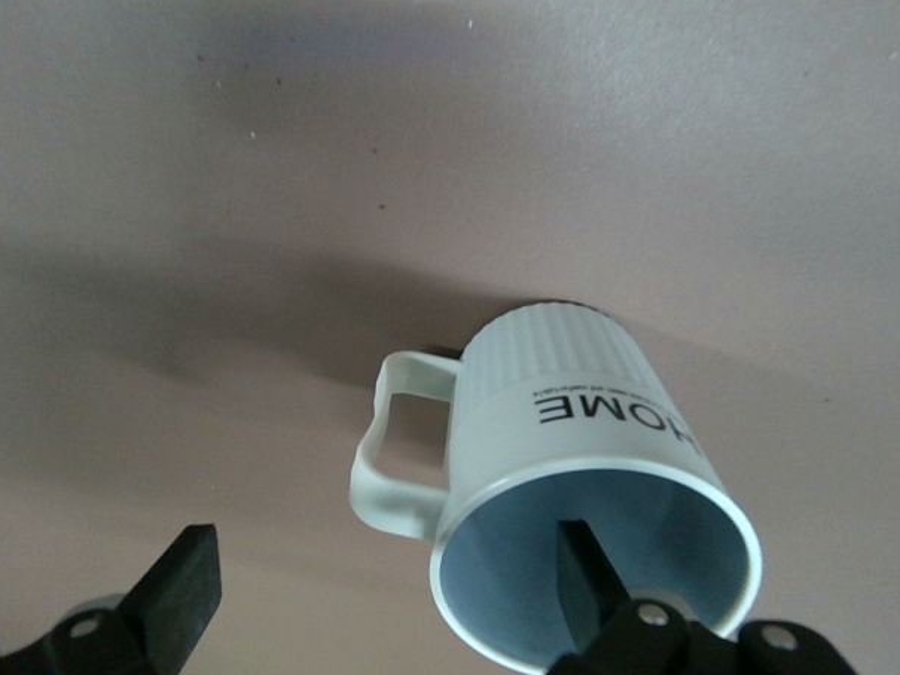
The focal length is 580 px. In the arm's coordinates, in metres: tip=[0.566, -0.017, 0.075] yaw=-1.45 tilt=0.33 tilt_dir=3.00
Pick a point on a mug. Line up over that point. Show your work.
Mug: pixel (574, 406)
Going straight down, the gripper lands at: (416, 385)
Error right in the image ≈ 0.049 m
Error up in the image ≈ 0.038 m (measured in the arm's xy plane; from this camera angle, the point appears below the landing spot)
Image right, in the arm's axes = (cos(yaw), sin(yaw)) = (cos(-1.45), sin(-1.45)) = (0.121, -0.993)
Image up, in the arm's axes = (-sin(yaw), cos(yaw)) = (0.993, 0.121)
Move = error right * image right + error up * image up = 0.049 * (0.121, -0.993) + 0.038 * (0.993, 0.121) = (0.044, -0.044) m
Target = tip + move = (0.566, -0.017) + (0.044, -0.044) = (0.610, -0.061) m
Distance to move = sqrt(0.044^2 + (-0.044)^2) = 0.062 m
Lined up before the move (within 0.02 m)? 0.062 >= 0.02, so no
